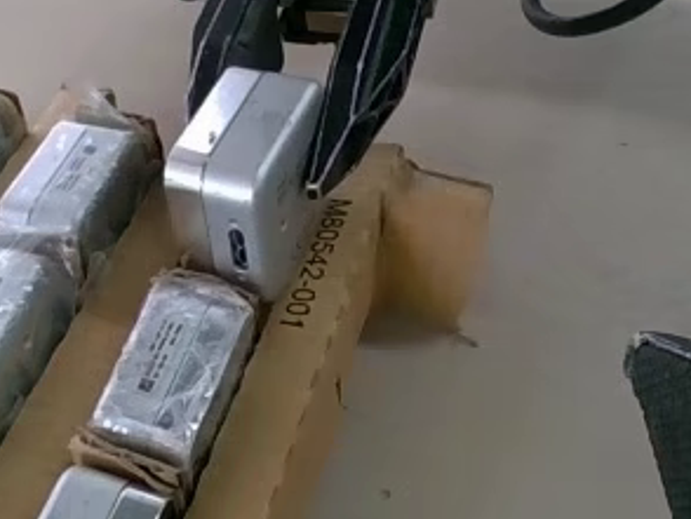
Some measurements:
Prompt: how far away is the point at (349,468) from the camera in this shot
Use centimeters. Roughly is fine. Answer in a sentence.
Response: The camera is separated from the point at (349,468) by 22 cm.

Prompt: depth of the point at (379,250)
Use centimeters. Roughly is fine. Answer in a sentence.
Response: From where the picture was taken, the point at (379,250) is about 24 cm away.

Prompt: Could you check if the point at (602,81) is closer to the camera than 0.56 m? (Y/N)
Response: Y.

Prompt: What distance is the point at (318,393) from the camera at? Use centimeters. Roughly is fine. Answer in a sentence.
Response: The point at (318,393) lies at roughly 21 cm from the camera.

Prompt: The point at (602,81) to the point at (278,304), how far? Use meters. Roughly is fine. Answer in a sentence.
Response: The real-world distance between the point at (602,81) and the point at (278,304) is approximately 0.17 m.

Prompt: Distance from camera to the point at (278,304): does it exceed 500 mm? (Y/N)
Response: N.

